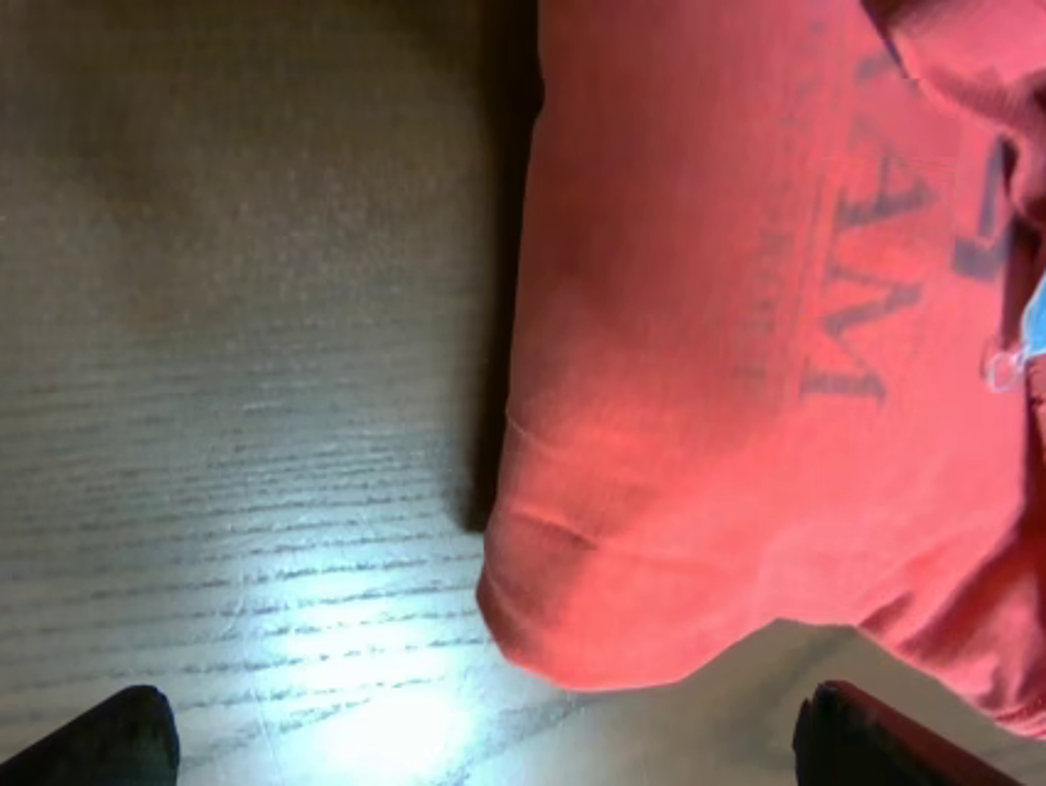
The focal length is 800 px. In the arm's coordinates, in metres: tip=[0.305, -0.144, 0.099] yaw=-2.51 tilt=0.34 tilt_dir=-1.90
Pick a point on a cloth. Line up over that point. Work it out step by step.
Cloth: pixel (774, 465)
Where the gripper would land: (362, 467)
Error right in the picture ≈ 0.072 m
Error up in the picture ≈ 0.013 m
Picture right, in the arm's axes = (cos(yaw), sin(yaw)) = (cos(-2.51), sin(-2.51)) = (-0.807, -0.590)
Picture up, in the arm's axes = (-sin(yaw), cos(yaw)) = (0.590, -0.807)
Move = error right * picture right + error up * picture up = 0.072 * (-0.807, -0.590) + 0.013 * (0.590, -0.807) = (-0.050, -0.053) m
Target = tip + move = (0.305, -0.144) + (-0.050, -0.053) = (0.255, -0.197) m
Length of the move = sqrt((-0.050)^2 + (-0.053)^2) = 0.073 m
Lined up before the move (within 0.02 m)? 0.073 >= 0.02, so no
